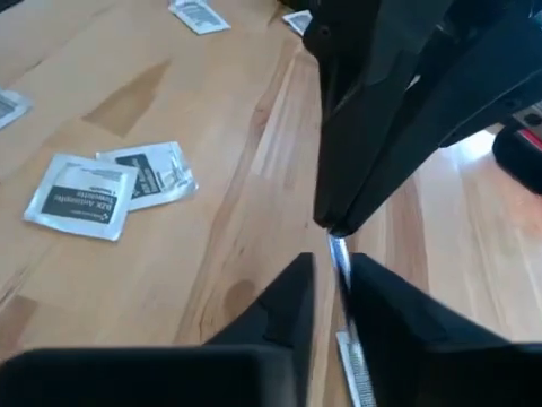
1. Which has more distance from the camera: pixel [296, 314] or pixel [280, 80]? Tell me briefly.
That would be pixel [280, 80].
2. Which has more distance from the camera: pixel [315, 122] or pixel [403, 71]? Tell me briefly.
That would be pixel [315, 122].
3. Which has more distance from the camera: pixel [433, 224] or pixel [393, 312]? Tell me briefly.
That would be pixel [433, 224].
